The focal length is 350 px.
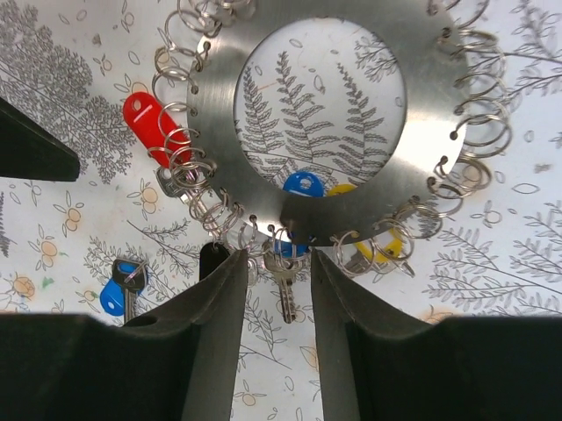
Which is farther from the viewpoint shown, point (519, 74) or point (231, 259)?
point (519, 74)

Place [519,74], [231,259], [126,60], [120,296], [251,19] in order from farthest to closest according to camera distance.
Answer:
1. [120,296]
2. [126,60]
3. [251,19]
4. [519,74]
5. [231,259]

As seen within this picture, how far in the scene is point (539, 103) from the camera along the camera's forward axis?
15.2cm

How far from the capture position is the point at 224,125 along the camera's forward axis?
0.19 m

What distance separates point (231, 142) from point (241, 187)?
0.082ft

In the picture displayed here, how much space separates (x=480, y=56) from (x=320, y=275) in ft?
0.41

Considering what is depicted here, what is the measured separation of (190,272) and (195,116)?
9.5 cm

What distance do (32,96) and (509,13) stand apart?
26.1 centimetres

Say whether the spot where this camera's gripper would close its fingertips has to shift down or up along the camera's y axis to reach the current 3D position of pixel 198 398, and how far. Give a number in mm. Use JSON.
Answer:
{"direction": "down", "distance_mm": 18}

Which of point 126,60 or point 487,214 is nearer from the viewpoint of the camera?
point 487,214

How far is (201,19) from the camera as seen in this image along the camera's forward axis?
0.18 meters

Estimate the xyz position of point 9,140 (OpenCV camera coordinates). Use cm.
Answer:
(-10.1, -2.7, 12.6)

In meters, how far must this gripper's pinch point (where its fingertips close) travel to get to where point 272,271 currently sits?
0.05

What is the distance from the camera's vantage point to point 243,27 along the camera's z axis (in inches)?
6.80

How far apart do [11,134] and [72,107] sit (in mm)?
94

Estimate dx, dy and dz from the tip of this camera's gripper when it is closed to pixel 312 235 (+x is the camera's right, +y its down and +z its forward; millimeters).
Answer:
(18, -8, 39)

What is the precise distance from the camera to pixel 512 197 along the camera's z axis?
163 millimetres

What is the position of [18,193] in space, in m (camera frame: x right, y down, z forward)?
(-0.180, -0.014, 0.234)

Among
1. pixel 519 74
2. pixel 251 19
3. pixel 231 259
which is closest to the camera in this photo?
pixel 231 259

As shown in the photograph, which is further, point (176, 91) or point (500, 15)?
point (176, 91)

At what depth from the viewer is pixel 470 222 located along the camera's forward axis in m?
0.17

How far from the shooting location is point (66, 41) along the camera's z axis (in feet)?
0.65

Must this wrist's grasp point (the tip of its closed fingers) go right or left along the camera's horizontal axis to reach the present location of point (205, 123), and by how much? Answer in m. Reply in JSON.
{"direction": "left", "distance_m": 0.040}

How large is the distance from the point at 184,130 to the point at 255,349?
0.461ft

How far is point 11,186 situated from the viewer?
23.3 cm

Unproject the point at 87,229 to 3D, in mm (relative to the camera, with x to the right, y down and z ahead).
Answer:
(-129, 10, 227)

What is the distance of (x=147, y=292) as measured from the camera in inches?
8.98
